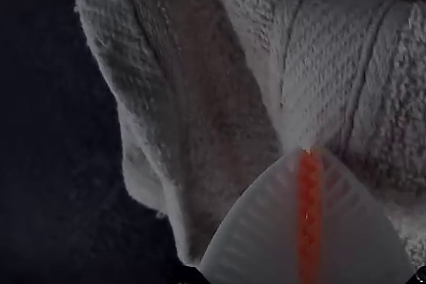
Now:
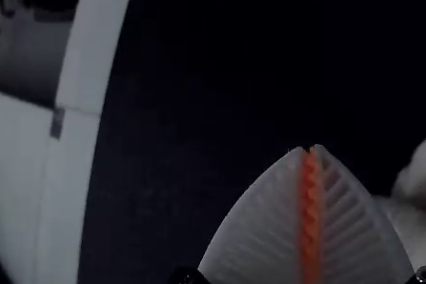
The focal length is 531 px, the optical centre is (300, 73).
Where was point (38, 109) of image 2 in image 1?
out of view
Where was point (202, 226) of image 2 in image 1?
[35, 68]
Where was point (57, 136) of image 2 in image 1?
out of view
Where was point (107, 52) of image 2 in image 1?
out of view
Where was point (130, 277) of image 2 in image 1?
out of view
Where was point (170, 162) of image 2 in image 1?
out of view
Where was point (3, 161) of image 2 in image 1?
out of view
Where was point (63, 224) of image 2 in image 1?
out of view
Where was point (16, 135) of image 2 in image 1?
out of view
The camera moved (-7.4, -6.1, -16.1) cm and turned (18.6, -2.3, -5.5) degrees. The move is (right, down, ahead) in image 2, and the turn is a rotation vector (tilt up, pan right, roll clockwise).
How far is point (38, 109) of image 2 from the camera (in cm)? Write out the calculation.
Same point in image 1: out of view, so can't triangulate
Depth ≈ 77.7 cm
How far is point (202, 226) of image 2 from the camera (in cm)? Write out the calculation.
Same point in image 1: (35, 68)
Lens distortion: too large to triangulate
Depth ≈ 45.8 cm
